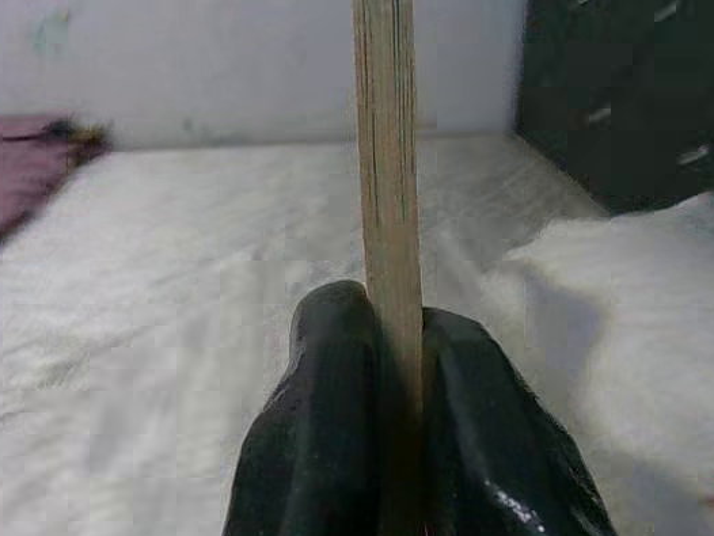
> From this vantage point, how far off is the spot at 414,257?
Roughly 3.5 inches from the viewpoint.
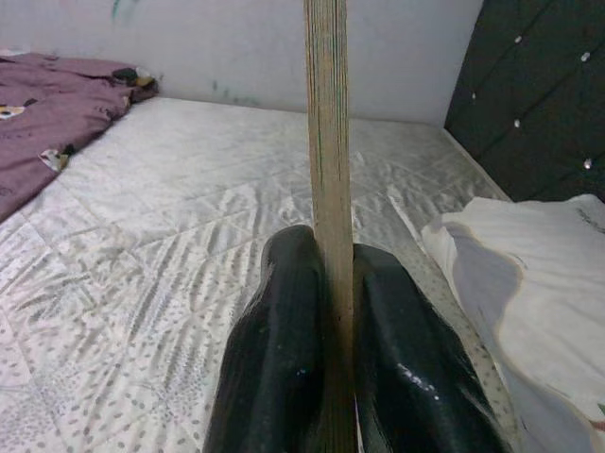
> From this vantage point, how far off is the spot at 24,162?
Roughly 32.6 inches from the viewpoint.
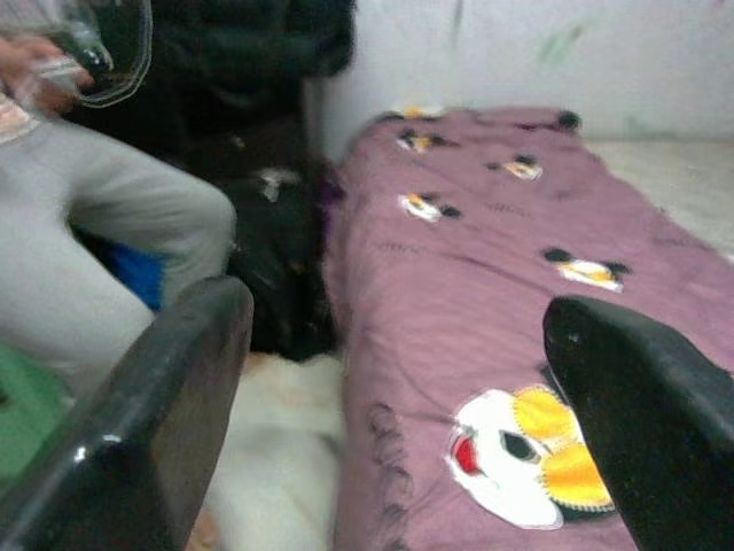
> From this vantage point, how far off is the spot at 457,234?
Roughly 34.5 inches from the viewpoint.
